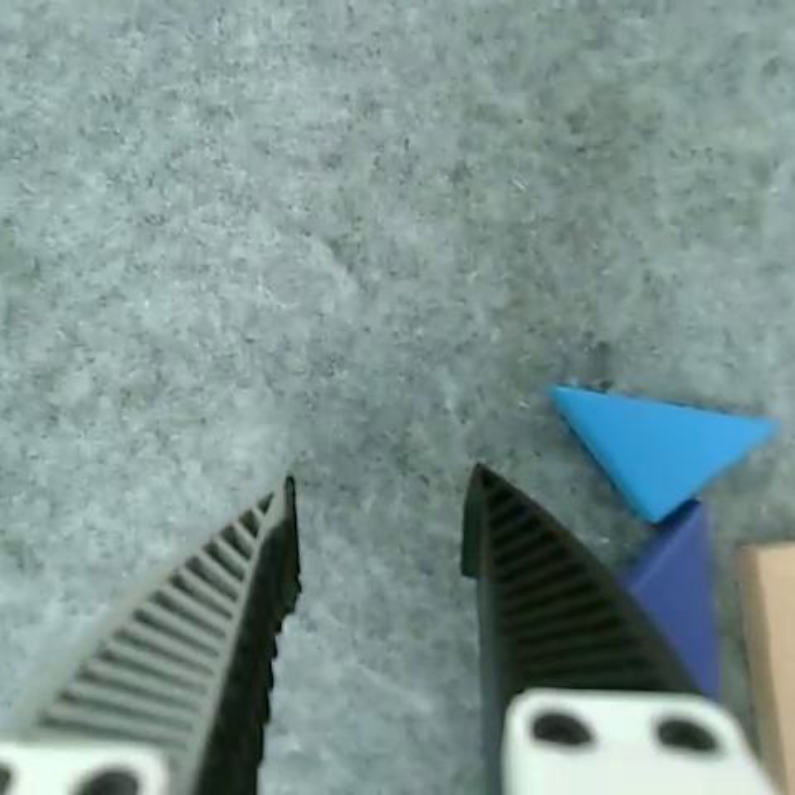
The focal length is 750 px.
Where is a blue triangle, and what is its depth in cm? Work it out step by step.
Pixel: (658, 451)
Edges: (647, 519), (665, 405)
Span in pixels = √((665 − 647)² + (519 − 405)²) = 115 px
True span ≈ 2.4 cm
Distance = focal length × true span ÷ span in pixels = 750 × 2.4 ÷ 115 = 15.7 cm
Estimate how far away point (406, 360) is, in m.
0.162
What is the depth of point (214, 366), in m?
0.159
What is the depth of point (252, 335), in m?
0.161
